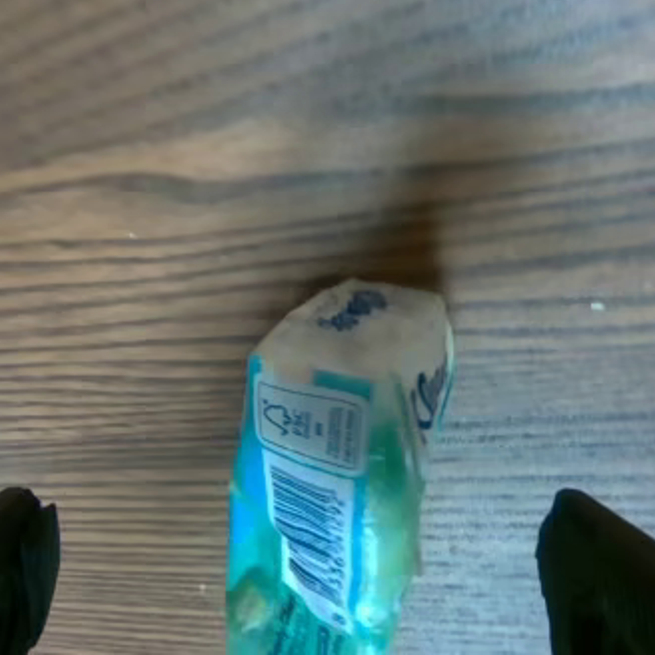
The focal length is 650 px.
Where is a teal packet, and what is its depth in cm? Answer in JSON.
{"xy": [350, 366], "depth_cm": 10.4}
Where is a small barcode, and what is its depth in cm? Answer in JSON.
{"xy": [306, 506], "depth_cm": 10.7}
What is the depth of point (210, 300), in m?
0.15
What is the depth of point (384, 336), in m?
0.11
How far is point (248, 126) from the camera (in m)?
0.14
